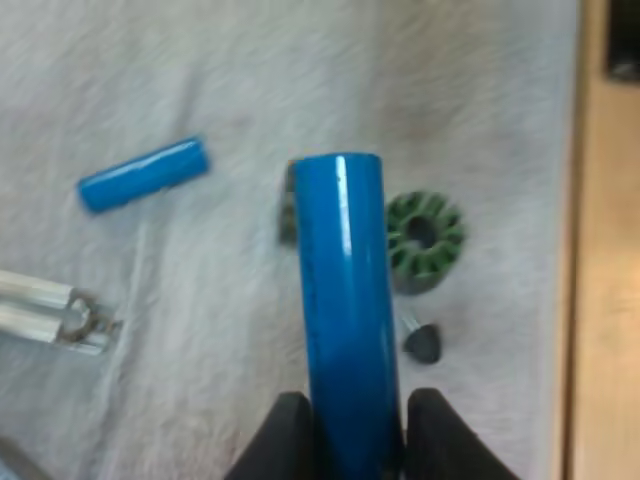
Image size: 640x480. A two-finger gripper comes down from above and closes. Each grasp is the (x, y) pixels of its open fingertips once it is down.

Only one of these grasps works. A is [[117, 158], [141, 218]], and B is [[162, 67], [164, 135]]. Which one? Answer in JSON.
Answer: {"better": "A", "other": "misses"}

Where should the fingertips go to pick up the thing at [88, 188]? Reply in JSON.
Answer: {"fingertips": [[136, 147], [161, 214]]}

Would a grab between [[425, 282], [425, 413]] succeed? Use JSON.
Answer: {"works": false, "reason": "blocked"}

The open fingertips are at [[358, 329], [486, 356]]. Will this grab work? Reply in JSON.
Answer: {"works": true}

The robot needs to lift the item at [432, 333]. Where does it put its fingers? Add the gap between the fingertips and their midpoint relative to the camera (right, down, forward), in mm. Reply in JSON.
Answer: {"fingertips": [[377, 354], [463, 336]], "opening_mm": 42, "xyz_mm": [42, 46, 293]}

